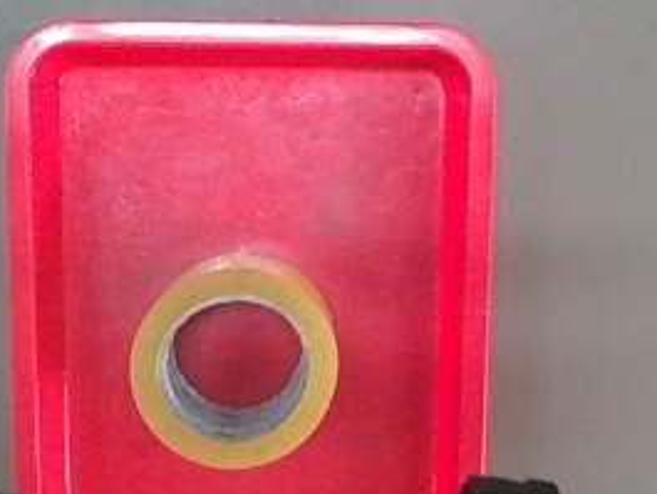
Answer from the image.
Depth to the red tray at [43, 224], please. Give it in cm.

53.2

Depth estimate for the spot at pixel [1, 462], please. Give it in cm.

57.3

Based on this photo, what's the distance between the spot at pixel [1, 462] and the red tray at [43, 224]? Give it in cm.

15.1

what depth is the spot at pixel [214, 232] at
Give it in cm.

55.2

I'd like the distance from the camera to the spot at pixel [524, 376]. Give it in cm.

57.2

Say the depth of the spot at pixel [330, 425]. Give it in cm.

57.3

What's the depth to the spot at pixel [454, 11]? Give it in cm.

53.6

